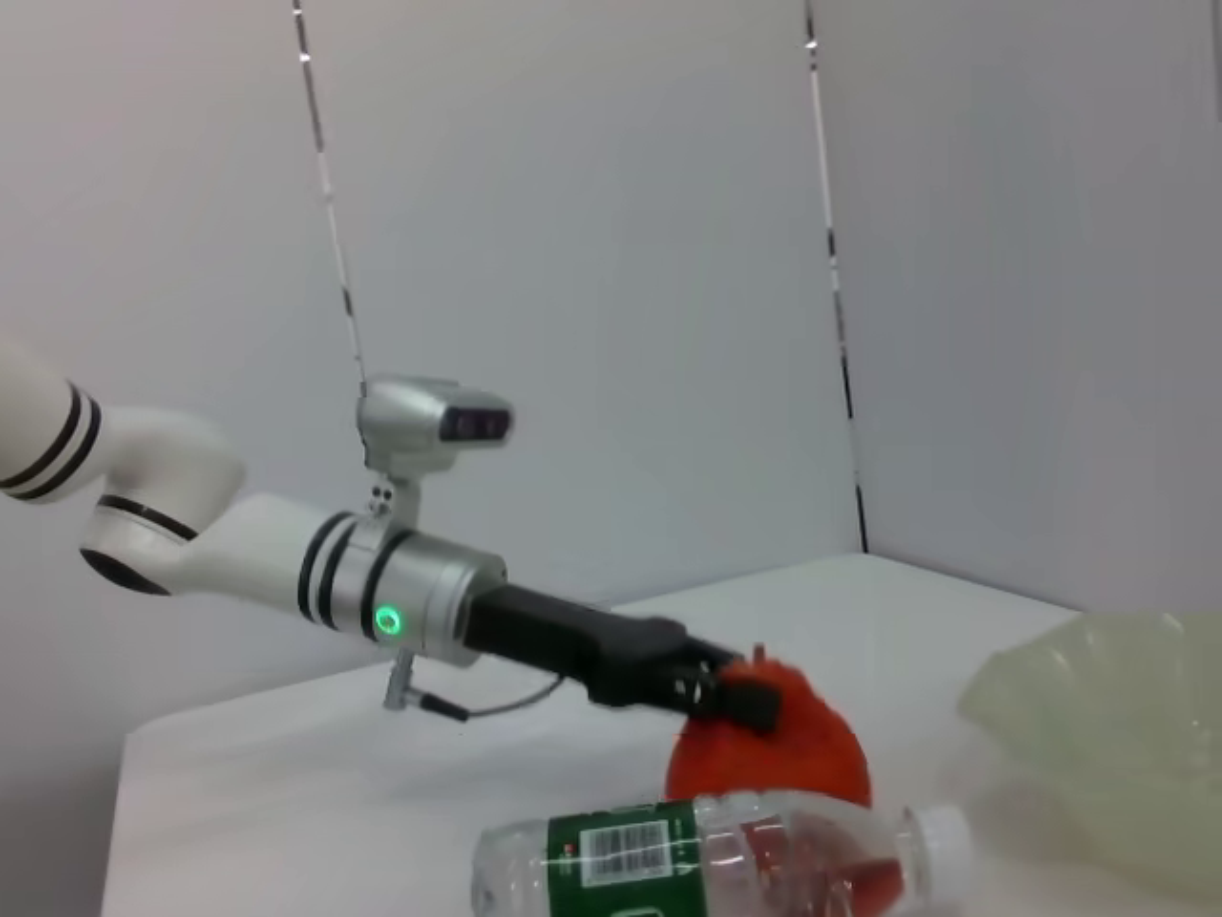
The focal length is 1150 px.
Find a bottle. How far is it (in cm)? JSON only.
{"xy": [739, 854], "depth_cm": 40.0}
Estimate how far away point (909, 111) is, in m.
0.823
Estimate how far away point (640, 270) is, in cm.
90.3
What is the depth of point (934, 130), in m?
0.802
